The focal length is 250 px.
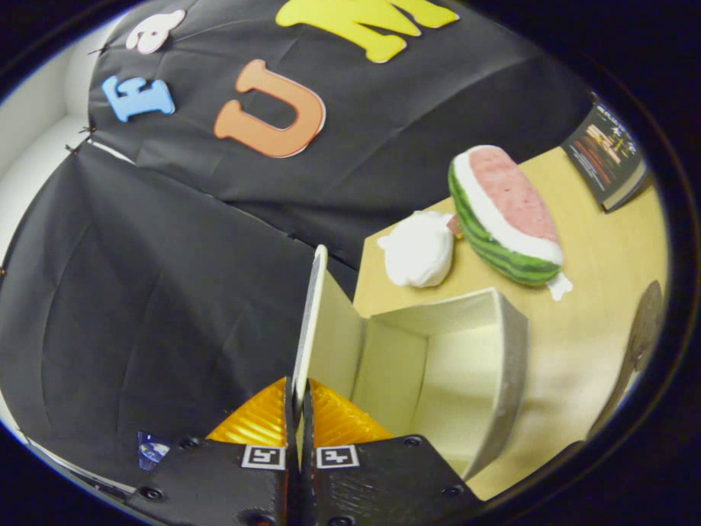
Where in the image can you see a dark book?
(608, 156)

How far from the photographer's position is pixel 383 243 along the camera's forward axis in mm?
580

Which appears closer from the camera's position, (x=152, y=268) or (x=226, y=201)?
(x=152, y=268)

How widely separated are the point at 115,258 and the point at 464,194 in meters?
1.13

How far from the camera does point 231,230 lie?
0.87 meters

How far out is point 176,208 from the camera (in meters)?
0.78

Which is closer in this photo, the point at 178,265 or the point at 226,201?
the point at 178,265

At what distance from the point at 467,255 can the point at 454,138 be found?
0.35 m

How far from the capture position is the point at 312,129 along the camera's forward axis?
0.59 metres

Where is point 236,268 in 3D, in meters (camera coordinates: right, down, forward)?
(-0.431, 0.021, 0.862)

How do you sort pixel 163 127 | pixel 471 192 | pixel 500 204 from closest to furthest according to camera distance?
pixel 500 204 → pixel 471 192 → pixel 163 127

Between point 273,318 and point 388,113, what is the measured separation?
88.6 centimetres

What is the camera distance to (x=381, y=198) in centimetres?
77.1

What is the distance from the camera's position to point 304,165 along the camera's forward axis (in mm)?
713

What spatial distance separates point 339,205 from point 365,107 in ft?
1.35

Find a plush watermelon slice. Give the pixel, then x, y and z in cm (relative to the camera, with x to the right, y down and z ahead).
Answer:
(505, 217), at (22.8, -7.6, 29.7)

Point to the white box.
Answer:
(509, 373)

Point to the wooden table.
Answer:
(604, 259)

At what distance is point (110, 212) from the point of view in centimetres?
62.2

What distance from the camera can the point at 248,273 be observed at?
88.1 centimetres

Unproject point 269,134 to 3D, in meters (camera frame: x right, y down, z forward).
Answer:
(-0.226, -0.456, 0.626)
